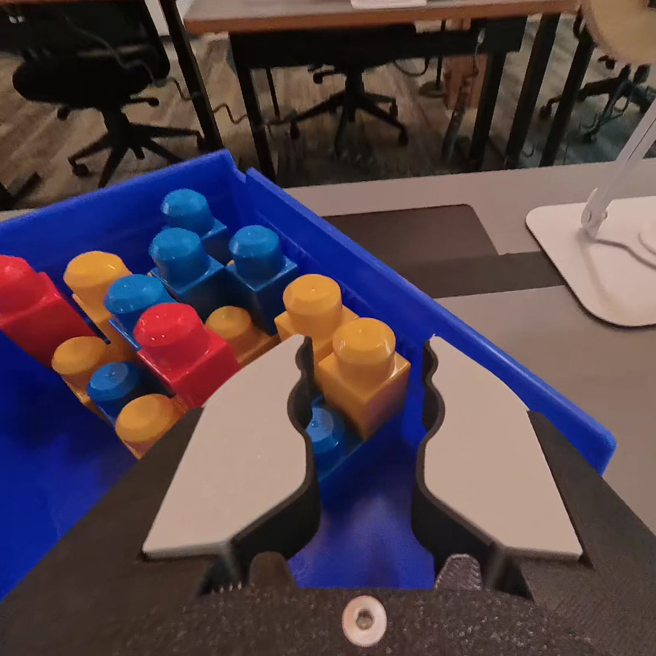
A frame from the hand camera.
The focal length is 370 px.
Please report the distance between the lens and point <481, 124>. Tell me briefly.
Answer:
Estimated at 174.1 cm.
What's the depth of the yellow block at <366, 379> in this frame? Tell me briefly.
Answer:
Close to 15.9 cm.
quick check: the blue block at <328, 439> or point <595, 254> closer to cam? Tell me briefly.
Answer:
Closer: the blue block at <328, 439>
distance from camera to the red block at <183, 351>? Tell me briefly.
Answer:
Somewhere near 17.4 cm.
Measure the yellow block at <366, 379> to the blue block at <328, 439>, straight line. Answer in a sentence.
Answer:
It's about 3.3 cm.
depth from camera for point <524, 41>
Answer in a sentence.
Answer:
The camera is 325.4 cm from point <524, 41>.
What distance is there between the red block at <183, 351> and point <89, 98>? Tell me briefly.
Answer:
About 202.2 cm apart.
